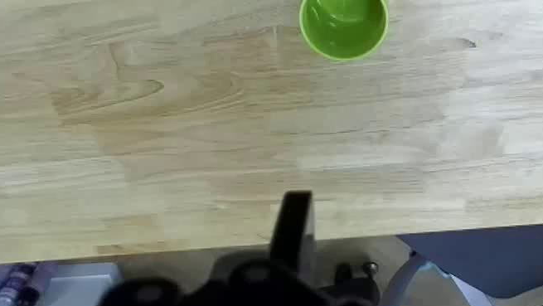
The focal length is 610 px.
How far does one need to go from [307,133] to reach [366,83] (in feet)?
0.336

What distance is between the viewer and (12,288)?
1882mm

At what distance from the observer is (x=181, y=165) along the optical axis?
0.826 meters

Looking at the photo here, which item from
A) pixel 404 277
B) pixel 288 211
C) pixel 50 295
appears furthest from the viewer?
pixel 50 295

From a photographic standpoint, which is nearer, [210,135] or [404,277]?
[210,135]

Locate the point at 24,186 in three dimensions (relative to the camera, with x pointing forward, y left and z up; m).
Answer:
(0.888, 0.329, -0.044)

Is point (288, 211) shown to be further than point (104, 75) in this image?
No

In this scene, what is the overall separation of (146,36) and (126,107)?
104 mm

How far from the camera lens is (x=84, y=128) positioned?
814 millimetres

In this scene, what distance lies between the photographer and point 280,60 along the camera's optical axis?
2.338 feet

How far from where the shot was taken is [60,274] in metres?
2.012

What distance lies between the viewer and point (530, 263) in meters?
1.122

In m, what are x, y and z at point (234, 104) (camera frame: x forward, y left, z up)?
(0.757, 0.044, 0.060)

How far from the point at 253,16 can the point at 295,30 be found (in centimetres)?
4.9

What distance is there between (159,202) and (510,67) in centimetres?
49.8

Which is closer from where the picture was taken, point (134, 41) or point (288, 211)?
point (288, 211)

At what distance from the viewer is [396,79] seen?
70.1cm

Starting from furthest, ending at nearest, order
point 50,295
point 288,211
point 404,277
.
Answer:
point 50,295
point 404,277
point 288,211

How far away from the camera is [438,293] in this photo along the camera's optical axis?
1759 mm

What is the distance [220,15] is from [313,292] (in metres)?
0.615

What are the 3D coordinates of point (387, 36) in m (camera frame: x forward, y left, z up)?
(0.673, -0.131, 0.132)

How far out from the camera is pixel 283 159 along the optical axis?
79.5 cm

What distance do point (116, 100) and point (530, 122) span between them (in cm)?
50.7
